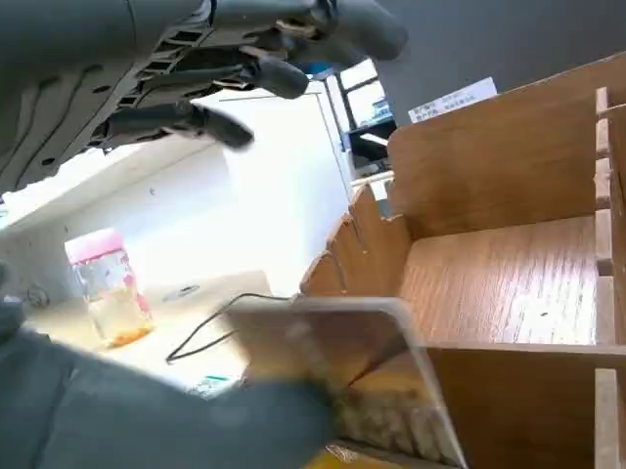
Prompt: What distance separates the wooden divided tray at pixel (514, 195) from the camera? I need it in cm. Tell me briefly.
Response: It's 18.8 cm away.

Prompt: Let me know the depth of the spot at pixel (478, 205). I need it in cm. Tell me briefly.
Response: It's 19.6 cm away.

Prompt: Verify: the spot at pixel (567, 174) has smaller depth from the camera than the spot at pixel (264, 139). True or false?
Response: True

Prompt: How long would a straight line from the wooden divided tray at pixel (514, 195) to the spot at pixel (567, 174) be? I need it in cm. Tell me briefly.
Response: I'd say 2.1 cm.

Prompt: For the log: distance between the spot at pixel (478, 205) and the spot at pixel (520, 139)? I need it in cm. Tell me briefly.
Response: My estimate is 3.3 cm.

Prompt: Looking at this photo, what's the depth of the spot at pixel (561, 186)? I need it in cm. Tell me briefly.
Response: The spot at pixel (561, 186) sits about 17.8 cm away.

